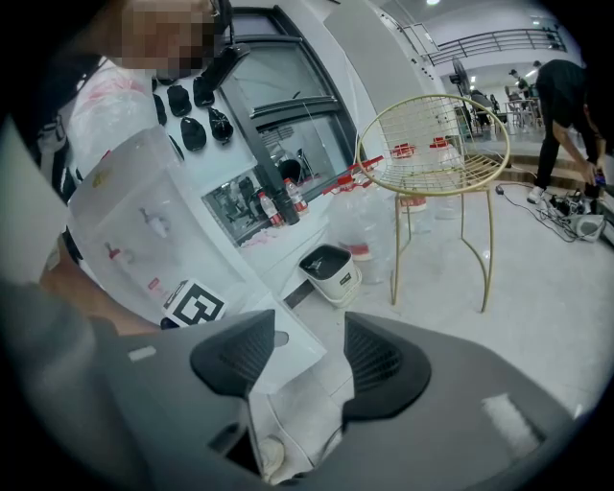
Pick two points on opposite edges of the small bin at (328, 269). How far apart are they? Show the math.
Physical size ≈ 31.8 cm
Edge pixels: (314, 248), (353, 297)
Apparent size = √((353 - 314)² + (297 - 248)²) = 63 px
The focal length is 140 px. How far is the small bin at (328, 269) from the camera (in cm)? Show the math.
Depth = focal length · physical size / apparent size = 140 · 31.8 / 63 = 70.7 cm
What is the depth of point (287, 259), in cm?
71.6
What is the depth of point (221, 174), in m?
0.773
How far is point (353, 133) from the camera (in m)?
1.136
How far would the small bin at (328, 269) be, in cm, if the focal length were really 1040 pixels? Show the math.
Depth = focal length · physical size / apparent size = 1040 · 31.8 / 63 = 525.0 cm
